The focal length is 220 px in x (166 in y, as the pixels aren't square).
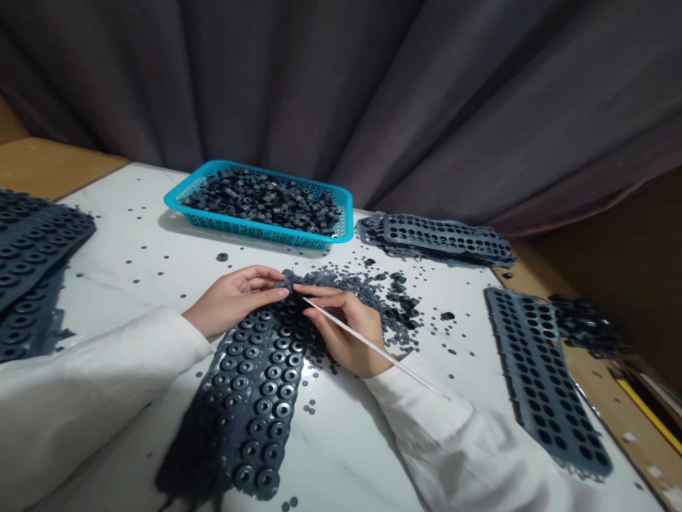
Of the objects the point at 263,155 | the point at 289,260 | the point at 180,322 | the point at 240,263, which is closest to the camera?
the point at 180,322

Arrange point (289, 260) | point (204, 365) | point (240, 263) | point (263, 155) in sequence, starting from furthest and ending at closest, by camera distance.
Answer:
point (263, 155), point (289, 260), point (240, 263), point (204, 365)

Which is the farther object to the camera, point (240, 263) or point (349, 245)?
point (349, 245)

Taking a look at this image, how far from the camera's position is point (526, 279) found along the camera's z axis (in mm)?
530

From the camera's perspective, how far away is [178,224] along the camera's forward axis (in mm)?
312

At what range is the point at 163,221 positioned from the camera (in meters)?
0.307

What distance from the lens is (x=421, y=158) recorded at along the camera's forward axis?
42.2cm

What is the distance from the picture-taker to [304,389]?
0.231 metres

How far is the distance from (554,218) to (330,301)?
590 mm

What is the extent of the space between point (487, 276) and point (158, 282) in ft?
1.891

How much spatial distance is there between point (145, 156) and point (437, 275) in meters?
0.637

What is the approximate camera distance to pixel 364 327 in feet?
0.695

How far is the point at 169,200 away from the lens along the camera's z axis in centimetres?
26.6

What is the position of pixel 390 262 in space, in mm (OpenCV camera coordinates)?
(86, 14, 430)

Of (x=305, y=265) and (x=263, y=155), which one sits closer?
(x=305, y=265)

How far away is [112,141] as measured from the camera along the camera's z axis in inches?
13.47

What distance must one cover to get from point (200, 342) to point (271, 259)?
0.590 ft

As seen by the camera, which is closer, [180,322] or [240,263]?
[180,322]

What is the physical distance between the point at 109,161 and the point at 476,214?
0.775 meters

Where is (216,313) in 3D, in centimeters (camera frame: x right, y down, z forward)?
(-11.9, 7.4, 19.7)

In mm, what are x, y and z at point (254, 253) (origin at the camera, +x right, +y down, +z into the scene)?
(-136, -5, 330)

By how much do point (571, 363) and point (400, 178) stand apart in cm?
47.3

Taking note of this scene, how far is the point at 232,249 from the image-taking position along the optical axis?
31.9cm
